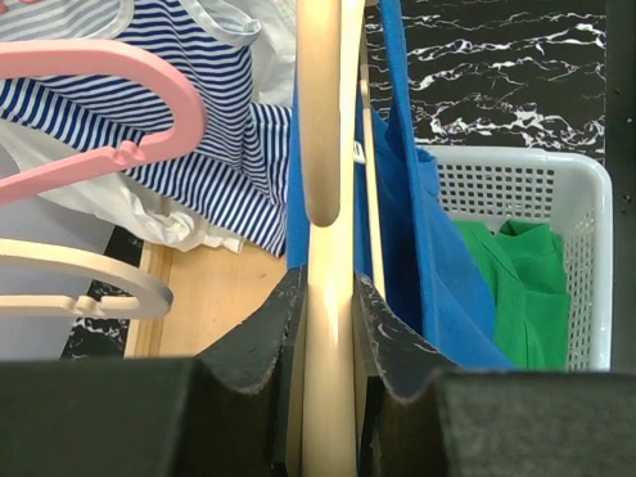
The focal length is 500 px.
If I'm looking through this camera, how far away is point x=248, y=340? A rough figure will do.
9 centimetres
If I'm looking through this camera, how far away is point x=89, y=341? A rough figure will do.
74 centimetres
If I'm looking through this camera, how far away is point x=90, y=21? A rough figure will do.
44 centimetres
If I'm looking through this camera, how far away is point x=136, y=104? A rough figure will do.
52 centimetres
